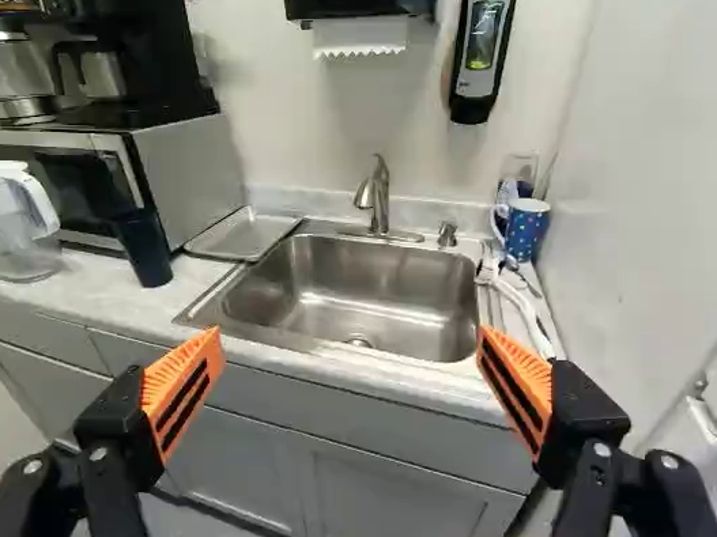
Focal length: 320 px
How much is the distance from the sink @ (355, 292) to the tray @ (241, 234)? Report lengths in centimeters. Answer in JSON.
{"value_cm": 37.2}
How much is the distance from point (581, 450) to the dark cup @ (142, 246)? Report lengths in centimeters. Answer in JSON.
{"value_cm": 80.5}
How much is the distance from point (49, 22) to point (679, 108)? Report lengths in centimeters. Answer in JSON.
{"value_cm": 113.8}
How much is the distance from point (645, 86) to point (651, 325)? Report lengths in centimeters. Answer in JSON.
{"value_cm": 31.4}
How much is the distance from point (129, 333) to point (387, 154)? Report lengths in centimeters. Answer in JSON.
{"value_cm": 76.0}
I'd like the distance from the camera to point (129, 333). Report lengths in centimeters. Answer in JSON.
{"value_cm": 64.1}
